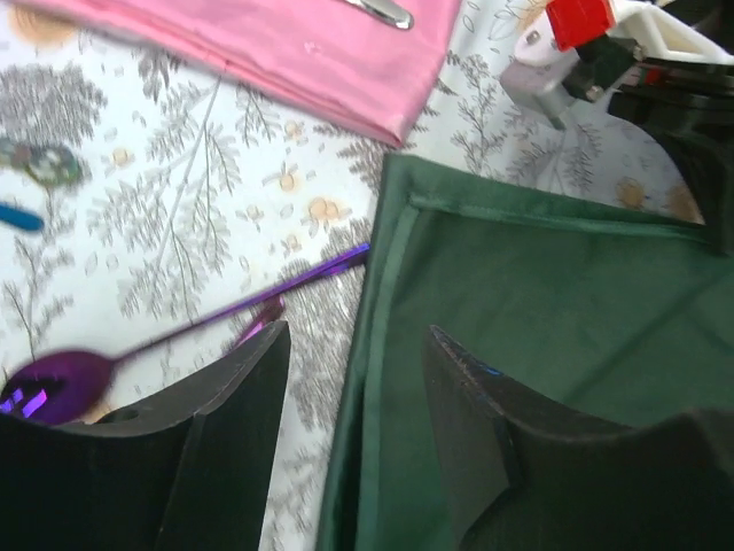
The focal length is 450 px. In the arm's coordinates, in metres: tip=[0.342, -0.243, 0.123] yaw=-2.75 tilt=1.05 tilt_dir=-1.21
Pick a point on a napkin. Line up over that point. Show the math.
Napkin: at (319, 56)
Going straight down, the gripper lands at: (344, 344)
Gap right in the picture ~ -0.017 m
Gap up in the picture ~ 0.167 m
Picture right, in the arm's axes = (cos(yaw), sin(yaw)) = (cos(-2.75), sin(-2.75)) = (-0.924, -0.382)
Picture up, in the arm's axes = (-sin(yaw), cos(yaw)) = (0.382, -0.924)
Move = gap right * picture right + gap up * picture up = -0.017 * (-0.924, -0.382) + 0.167 * (0.382, -0.924) = (0.080, -0.148) m
New position = tip + move = (0.342, -0.243) + (0.080, -0.148) = (0.422, -0.391) m
Distance to move = sqrt(0.080**2 + (-0.148)**2) = 0.168 m
Lined up to begin with (within 0.02 m)? 0.168 >= 0.02, so no
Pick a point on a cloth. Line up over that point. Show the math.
Cloth: at (600, 304)
Going straight down, the gripper lands at: (344, 344)
Gap right in the picture ~ 0.151 m
Gap up in the picture ~ 0.024 m
Picture right, in the arm's axes = (cos(yaw), sin(yaw)) = (cos(-2.75), sin(-2.75)) = (-0.924, -0.382)
Picture up, in the arm's axes = (-sin(yaw), cos(yaw)) = (0.382, -0.924)
Move = gap right * picture right + gap up * picture up = 0.151 * (-0.924, -0.382) + 0.024 * (0.382, -0.924) = (-0.130, -0.080) m
New position = tip + move = (0.342, -0.243) + (-0.130, -0.080) = (0.212, -0.323) m
Distance to move = sqrt((-0.130)**2 + (-0.080)**2) = 0.153 m
Lined up to begin with (within 0.02 m)? 0.153 >= 0.02, so no
